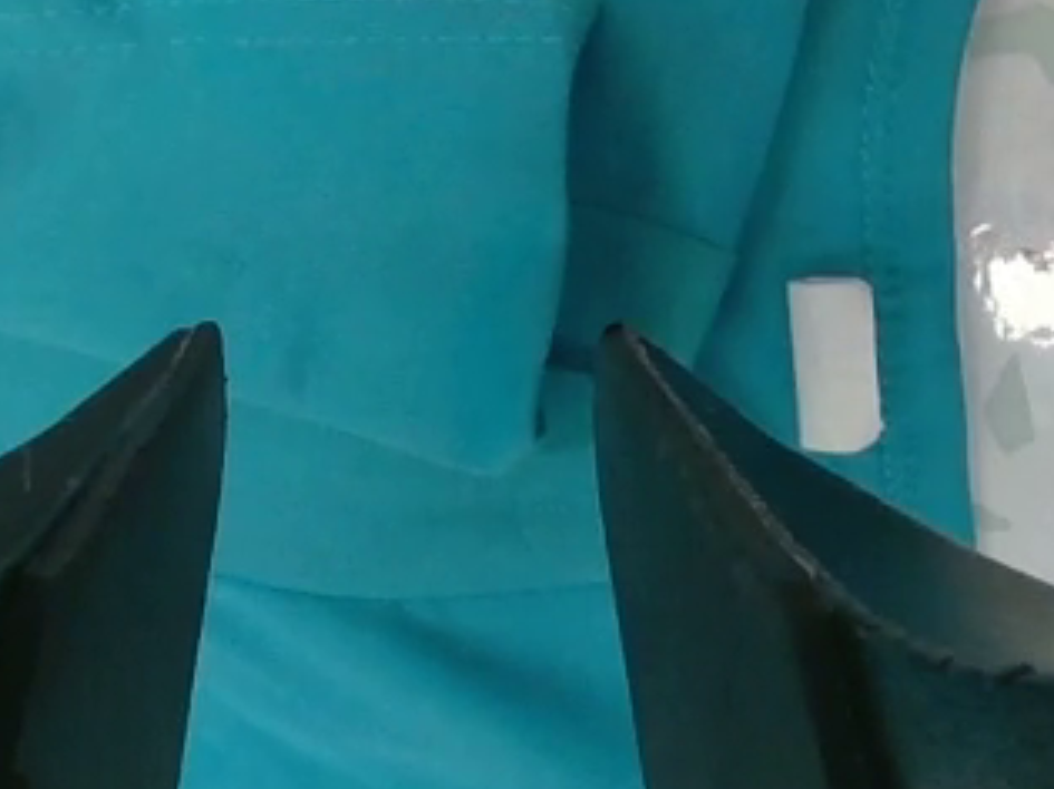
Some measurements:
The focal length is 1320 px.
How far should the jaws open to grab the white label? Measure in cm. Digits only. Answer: 1.2
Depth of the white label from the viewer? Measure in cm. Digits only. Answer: 20.0
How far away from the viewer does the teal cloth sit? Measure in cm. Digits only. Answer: 18.8
